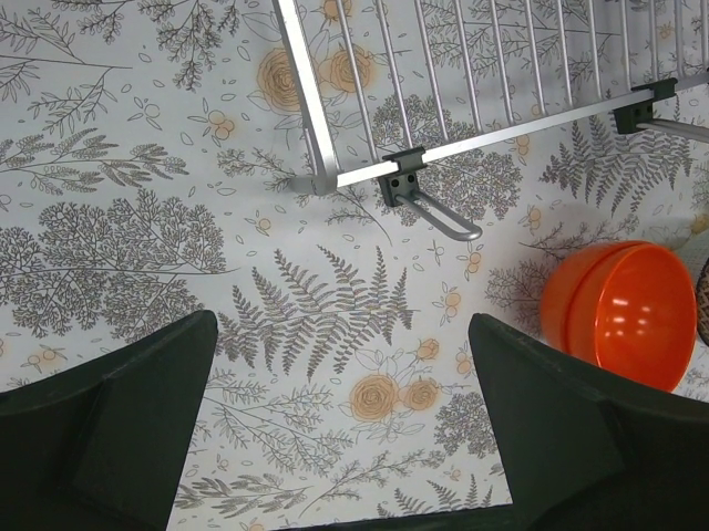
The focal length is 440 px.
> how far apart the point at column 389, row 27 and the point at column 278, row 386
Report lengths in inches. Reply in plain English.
The distance of the point at column 389, row 27 from the point at column 278, row 386 is about 10.2 in.
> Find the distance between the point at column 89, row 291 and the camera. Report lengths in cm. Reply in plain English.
The point at column 89, row 291 appears at a camera distance of 26.8 cm.
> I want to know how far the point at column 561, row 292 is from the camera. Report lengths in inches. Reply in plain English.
The point at column 561, row 292 appears at a camera distance of 12.1 in.
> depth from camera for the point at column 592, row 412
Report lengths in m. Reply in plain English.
In this image, the depth of the point at column 592, row 412 is roughly 0.076 m.
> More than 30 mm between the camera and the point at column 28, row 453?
yes
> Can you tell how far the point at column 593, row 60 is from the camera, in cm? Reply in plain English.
The camera sees the point at column 593, row 60 at a depth of 30.2 cm.
